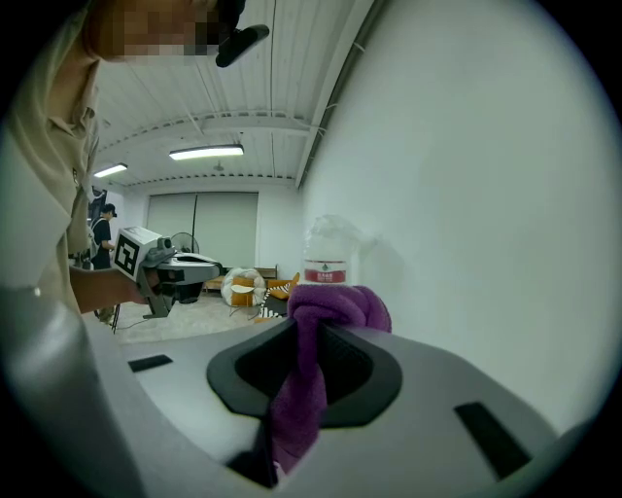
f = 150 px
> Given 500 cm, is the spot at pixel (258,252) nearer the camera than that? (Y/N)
Y
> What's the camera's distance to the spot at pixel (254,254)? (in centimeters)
326.6 cm
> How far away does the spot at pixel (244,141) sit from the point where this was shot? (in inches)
74.0 in
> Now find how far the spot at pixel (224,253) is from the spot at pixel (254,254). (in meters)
0.731 m
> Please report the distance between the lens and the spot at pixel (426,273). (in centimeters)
39.9 cm
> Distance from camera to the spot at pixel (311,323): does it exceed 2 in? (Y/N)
Y
